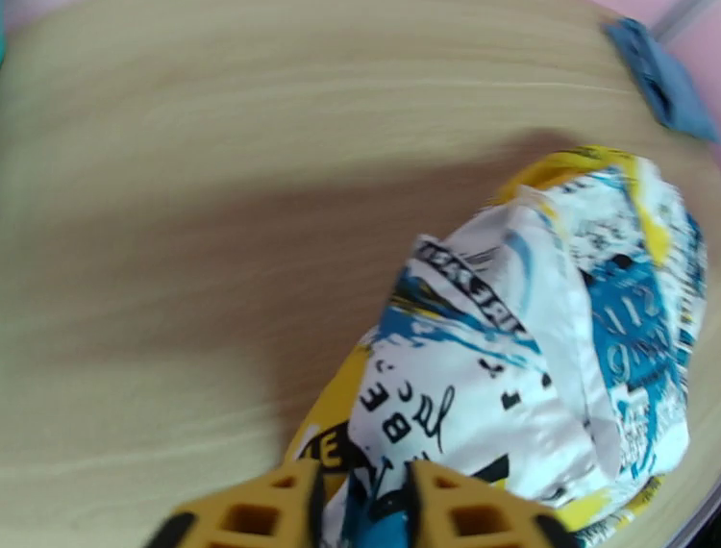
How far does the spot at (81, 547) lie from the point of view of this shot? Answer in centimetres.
15.7 centimetres
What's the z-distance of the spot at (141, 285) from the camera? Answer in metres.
0.213 metres
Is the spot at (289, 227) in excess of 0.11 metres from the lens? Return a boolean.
true
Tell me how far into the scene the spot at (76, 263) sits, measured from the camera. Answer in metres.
0.205 metres
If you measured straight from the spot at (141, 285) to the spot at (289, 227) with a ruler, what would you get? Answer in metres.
0.097 metres
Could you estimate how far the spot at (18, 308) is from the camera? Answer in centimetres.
18.7 centimetres
